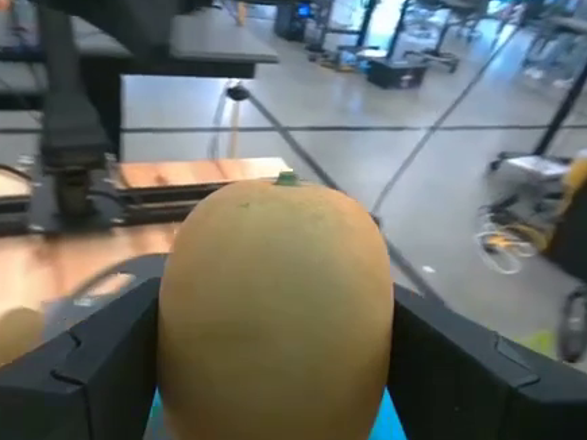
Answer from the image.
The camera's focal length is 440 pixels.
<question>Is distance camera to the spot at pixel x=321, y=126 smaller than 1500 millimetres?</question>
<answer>no</answer>
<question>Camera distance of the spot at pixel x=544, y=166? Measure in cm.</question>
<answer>approx. 304.6 centimetres</answer>
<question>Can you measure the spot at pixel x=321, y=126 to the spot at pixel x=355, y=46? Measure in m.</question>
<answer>approx. 2.012 metres</answer>
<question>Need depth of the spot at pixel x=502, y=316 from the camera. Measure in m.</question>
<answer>approx. 2.001 metres</answer>
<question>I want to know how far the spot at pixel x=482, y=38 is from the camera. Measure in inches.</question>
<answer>approx. 264.9 inches</answer>
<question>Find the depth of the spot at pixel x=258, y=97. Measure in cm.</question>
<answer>approx. 357.2 centimetres</answer>
